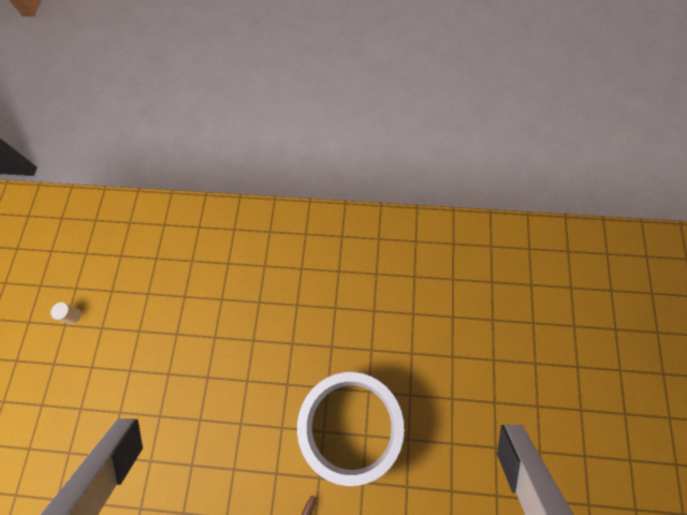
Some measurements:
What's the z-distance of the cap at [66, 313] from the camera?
46.4 cm
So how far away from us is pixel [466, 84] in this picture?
144.8 cm
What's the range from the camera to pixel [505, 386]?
44.7 cm
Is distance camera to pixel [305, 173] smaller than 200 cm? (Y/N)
Y
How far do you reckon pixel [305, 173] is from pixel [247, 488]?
104.5 cm
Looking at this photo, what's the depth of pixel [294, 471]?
42.9 cm
